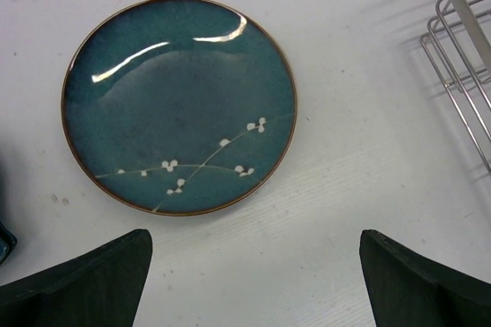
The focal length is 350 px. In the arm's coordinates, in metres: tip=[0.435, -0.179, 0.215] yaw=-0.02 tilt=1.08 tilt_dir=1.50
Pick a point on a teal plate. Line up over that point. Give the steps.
Teal plate: at (178, 105)
Where the gripper would land: (241, 254)
Gap right in the image ~ -0.067 m
Gap up in the image ~ 0.149 m
Image right, in the arm's axes = (cos(yaw), sin(yaw)) = (cos(-0.02), sin(-0.02)) = (1.000, -0.020)
Image up, in the arm's axes = (-sin(yaw), cos(yaw)) = (0.020, 1.000)
Move = gap right * image right + gap up * image up = -0.067 * (1.000, -0.020) + 0.149 * (0.020, 1.000) = (-0.064, 0.150) m
New position = tip + move = (0.435, -0.179) + (-0.064, 0.150) = (0.371, -0.029) m
Distance to move = sqrt((-0.064)**2 + 0.150**2) = 0.163 m
Already lined up (within 0.02 m)? 0.163 >= 0.02, so no
